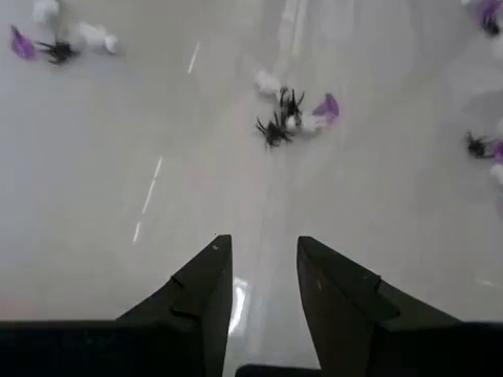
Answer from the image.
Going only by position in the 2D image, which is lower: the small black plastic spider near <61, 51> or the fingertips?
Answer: the fingertips
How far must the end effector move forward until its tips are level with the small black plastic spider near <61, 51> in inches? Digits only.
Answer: 7.9
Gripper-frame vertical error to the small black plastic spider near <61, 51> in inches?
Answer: up: 2.7
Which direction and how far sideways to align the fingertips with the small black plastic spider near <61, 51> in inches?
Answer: left: 6.0
